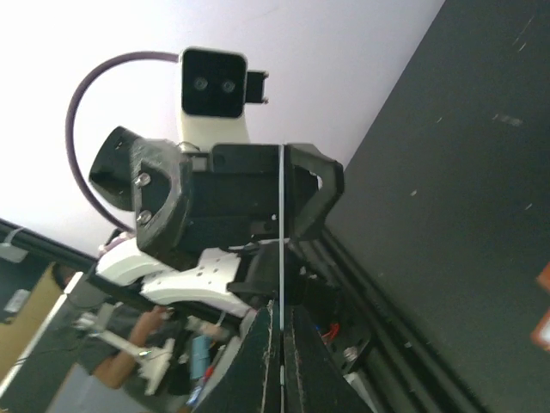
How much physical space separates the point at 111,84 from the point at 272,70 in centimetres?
30.1

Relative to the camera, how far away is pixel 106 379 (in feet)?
4.137

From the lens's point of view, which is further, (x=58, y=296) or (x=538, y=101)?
(x=58, y=296)

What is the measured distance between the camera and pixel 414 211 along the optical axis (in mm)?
418

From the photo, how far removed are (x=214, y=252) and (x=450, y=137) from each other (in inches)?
13.53

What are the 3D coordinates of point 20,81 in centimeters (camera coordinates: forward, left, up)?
(56.4, 42.7, 21.4)

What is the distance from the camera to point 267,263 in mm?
405

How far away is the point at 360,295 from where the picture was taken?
0.436 m

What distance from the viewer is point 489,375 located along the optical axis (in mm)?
250

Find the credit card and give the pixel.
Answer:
(282, 249)

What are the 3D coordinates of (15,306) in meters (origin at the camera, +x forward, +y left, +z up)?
(0.755, 0.580, -0.225)

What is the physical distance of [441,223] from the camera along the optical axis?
367 mm

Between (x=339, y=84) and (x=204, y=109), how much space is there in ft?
1.755

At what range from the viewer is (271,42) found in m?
0.652

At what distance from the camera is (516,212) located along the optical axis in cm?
29.0

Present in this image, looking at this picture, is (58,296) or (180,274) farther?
(58,296)

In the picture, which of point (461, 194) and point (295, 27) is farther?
point (295, 27)

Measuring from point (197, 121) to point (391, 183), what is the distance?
347 millimetres
